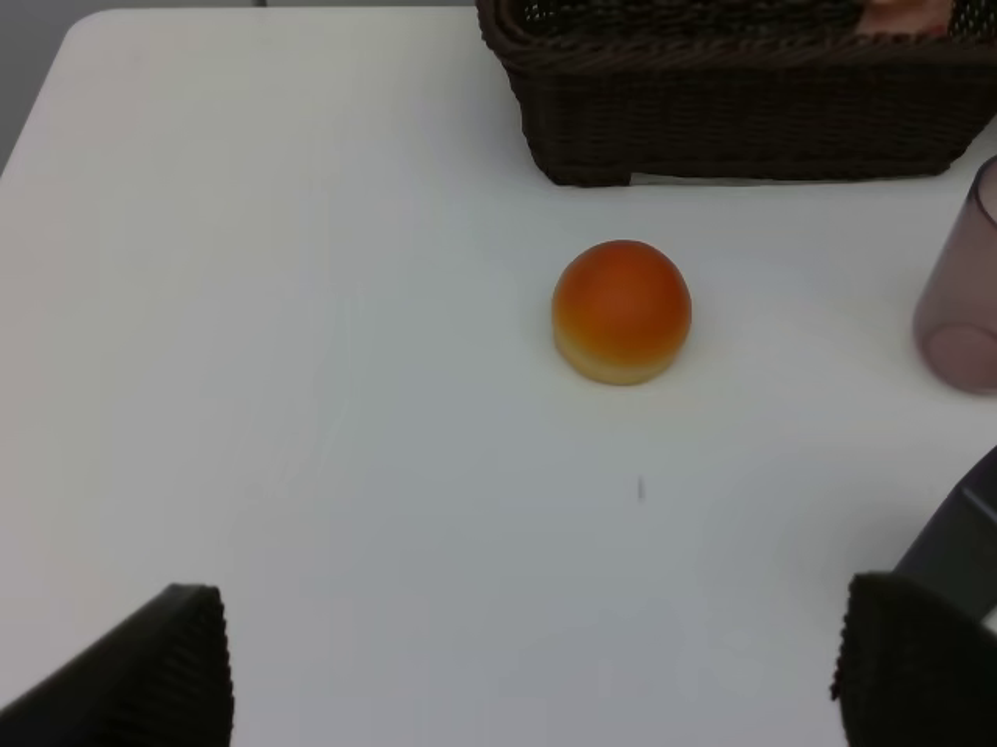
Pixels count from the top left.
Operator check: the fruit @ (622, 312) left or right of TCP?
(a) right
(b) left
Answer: a
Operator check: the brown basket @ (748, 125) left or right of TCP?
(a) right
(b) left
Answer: a
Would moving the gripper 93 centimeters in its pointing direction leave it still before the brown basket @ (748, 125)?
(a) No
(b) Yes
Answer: a
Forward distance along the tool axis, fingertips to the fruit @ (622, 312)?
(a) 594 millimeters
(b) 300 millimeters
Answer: b
